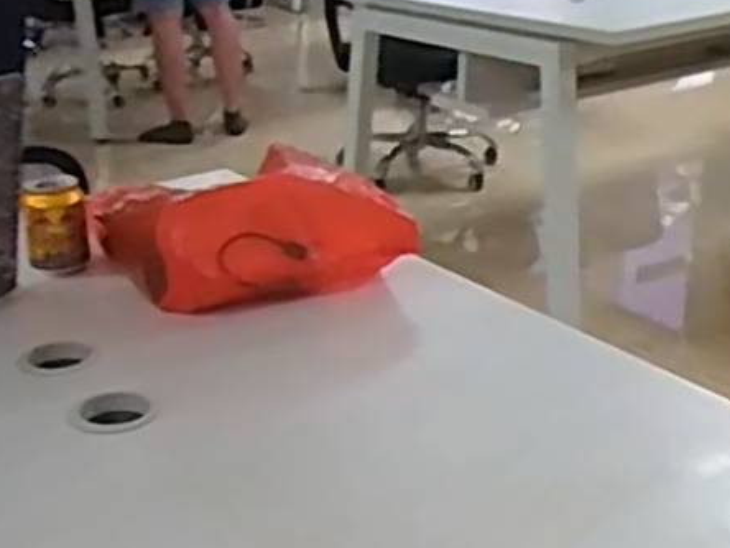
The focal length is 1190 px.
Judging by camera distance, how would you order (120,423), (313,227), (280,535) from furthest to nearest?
(313,227) → (120,423) → (280,535)

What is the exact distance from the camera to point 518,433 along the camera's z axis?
0.919m

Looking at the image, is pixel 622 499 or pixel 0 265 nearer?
pixel 622 499

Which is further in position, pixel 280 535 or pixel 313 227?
pixel 313 227

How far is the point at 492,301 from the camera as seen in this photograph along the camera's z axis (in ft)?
3.515

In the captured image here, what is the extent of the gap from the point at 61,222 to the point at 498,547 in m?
0.610

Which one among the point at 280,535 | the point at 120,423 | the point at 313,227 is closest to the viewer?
the point at 280,535

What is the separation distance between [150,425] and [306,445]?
0.402 ft

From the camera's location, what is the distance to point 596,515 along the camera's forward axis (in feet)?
2.810

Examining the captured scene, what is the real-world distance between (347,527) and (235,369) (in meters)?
0.213

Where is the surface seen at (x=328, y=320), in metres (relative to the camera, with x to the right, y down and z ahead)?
(-0.034, 0.043, 1.099)

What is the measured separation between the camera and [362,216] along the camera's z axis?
114.1 centimetres

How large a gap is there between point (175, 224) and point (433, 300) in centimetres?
25.0

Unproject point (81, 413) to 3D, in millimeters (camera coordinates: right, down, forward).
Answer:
(-225, 111, 925)

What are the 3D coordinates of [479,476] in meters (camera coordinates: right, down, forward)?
(0.085, 0.151, 0.892)

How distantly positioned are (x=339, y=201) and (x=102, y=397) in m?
0.311

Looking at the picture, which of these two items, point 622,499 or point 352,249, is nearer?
point 622,499

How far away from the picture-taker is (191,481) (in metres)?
0.832

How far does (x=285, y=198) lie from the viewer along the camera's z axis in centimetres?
111.0

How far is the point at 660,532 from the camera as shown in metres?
0.842

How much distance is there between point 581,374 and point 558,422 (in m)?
0.052

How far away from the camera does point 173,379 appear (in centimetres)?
97.4

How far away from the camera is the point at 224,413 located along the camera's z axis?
929mm
